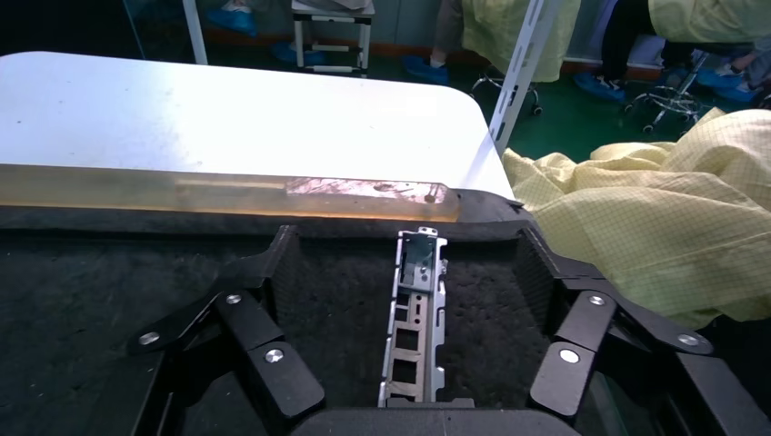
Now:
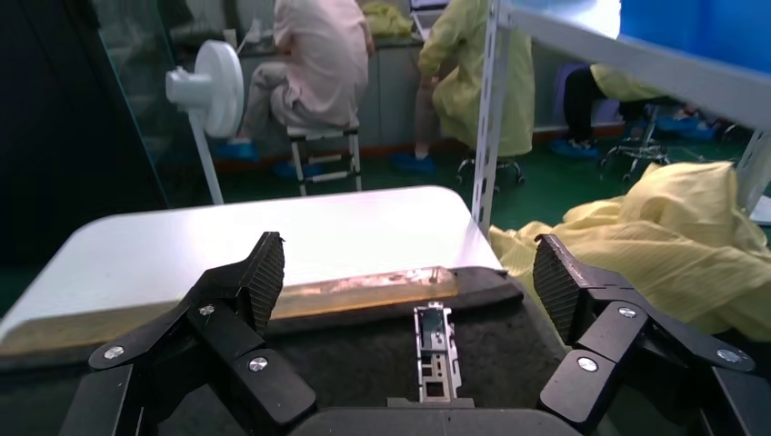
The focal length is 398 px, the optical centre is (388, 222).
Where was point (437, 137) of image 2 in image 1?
[457, 47]
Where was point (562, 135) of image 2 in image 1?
[592, 70]
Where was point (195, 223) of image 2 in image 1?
[146, 79]
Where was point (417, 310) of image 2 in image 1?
[403, 234]
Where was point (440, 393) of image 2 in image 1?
[413, 346]
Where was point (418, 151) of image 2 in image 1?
[434, 58]
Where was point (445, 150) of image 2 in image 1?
[463, 63]
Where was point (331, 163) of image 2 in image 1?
[336, 54]
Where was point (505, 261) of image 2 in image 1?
[518, 191]
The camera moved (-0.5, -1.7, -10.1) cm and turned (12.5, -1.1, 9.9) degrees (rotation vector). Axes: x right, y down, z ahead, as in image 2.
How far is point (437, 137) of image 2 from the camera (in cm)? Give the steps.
Same point in image 1: (457, 47)
Lens distortion: small
With the camera's turn undone = (457, 47) rotated by (-12.5, 1.1, -9.9) degrees = (438, 133)
Parallax in y = 133 - 137 = -4 px, too small to triangulate
Depth by eye: about 251.0 cm
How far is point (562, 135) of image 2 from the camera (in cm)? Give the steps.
Same point in image 1: (592, 70)
Lens distortion: small
With the camera's turn undone = (592, 70) rotated by (-12.5, 1.1, -9.9) degrees = (568, 131)
Parallax in x = 568 - 562 = 6 px, too small to triangulate
Depth by eye: about 282.5 cm
